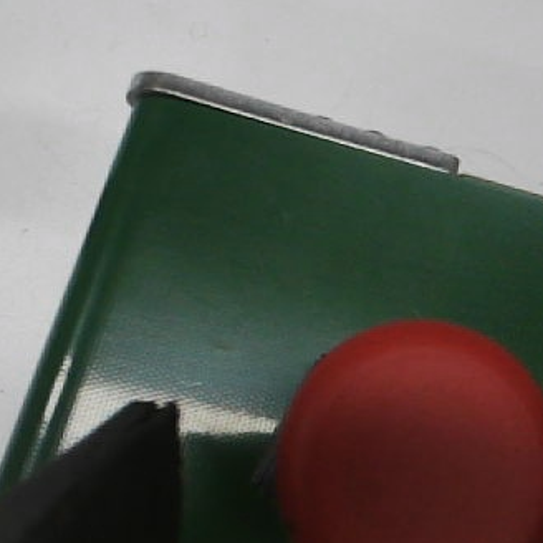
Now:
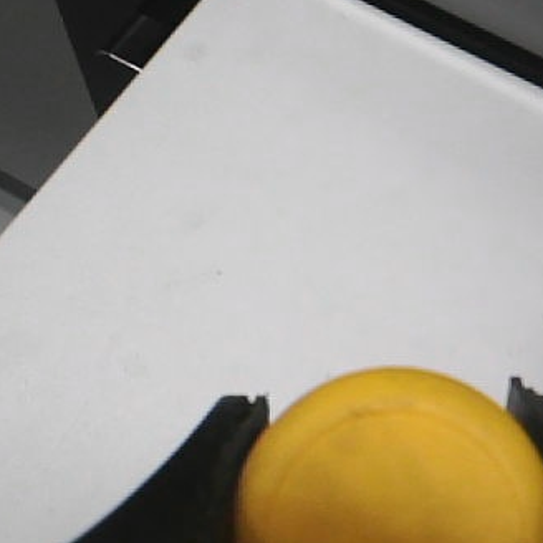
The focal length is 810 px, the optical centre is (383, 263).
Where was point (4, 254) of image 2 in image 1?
out of view
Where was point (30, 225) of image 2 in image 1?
out of view
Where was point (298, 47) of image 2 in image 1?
out of view
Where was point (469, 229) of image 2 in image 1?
out of view
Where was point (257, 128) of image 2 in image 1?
out of view
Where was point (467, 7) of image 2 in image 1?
out of view
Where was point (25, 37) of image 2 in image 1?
out of view
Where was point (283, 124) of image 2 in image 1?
out of view
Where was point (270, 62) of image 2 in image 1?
out of view
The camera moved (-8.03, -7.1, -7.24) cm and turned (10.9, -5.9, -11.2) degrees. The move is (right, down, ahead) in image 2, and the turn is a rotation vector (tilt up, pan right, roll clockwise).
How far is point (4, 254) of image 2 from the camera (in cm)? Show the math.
Same point in image 1: out of view, so can't triangulate
Estimated depth ~ 34.9 cm
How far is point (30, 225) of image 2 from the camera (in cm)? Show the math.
Same point in image 1: out of view, so can't triangulate
Estimated depth ~ 35.5 cm
